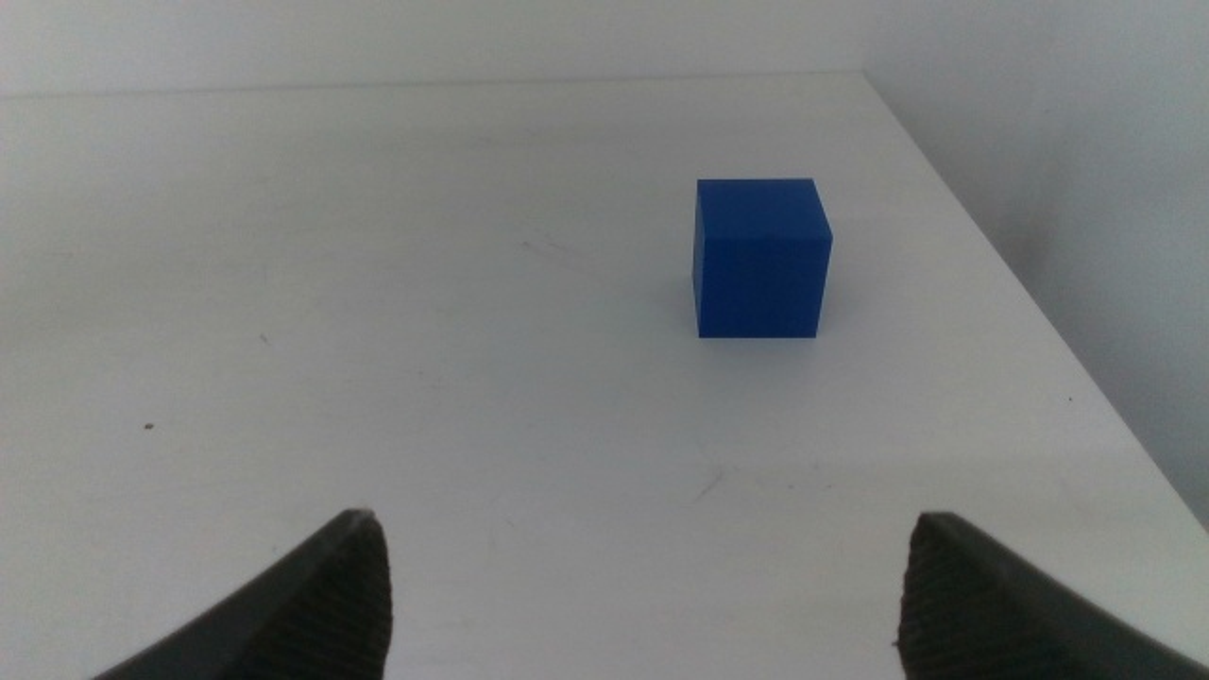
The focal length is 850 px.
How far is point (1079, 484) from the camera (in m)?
0.301
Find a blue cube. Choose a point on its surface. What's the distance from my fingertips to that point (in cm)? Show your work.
Where the fingertips would meet: at (652, 565), depth ≈ 11.9 cm
Blue cube: at (762, 246), depth ≈ 34.3 cm
Ahead = object depth − fingertip depth = 34.3 − 11.9 = 22.4 cm
Right of the fingertips ≈ 5.7 cm
Down from the fingertips ≈ -6.8 cm
Distance = √(ahead² + right² + down²) = √(22.4² + 5.7² + (-6.8)²) = 24.1 cm
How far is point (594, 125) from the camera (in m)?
0.548
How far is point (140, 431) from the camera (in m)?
0.330
